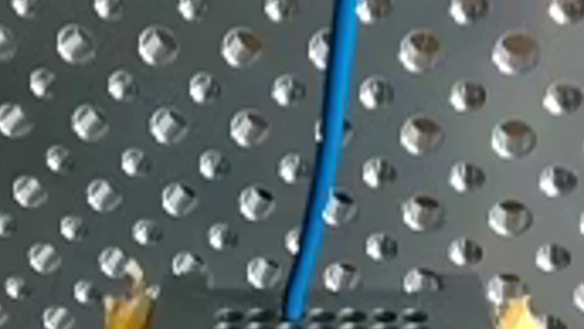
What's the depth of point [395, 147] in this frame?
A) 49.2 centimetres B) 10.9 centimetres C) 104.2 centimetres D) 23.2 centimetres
D) 23.2 centimetres
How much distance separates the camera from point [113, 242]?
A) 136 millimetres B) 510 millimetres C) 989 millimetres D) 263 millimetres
D) 263 millimetres
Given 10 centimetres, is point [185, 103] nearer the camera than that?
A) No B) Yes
A) No
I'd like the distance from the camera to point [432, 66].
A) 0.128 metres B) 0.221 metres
B) 0.221 metres
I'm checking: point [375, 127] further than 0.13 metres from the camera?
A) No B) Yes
B) Yes
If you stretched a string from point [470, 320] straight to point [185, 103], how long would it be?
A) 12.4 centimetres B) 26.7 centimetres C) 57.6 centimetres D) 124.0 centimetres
A) 12.4 centimetres
